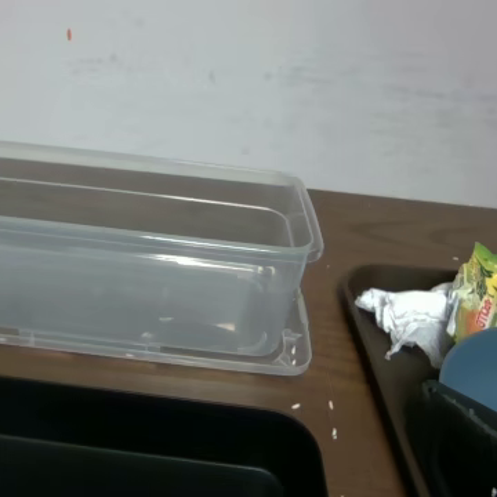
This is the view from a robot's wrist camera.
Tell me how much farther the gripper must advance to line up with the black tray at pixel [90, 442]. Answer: Roughly 4.5 inches ahead of the tips.
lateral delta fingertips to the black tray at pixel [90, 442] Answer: 2.4 inches left.
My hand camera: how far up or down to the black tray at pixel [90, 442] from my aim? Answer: I'd say 5.6 inches down.
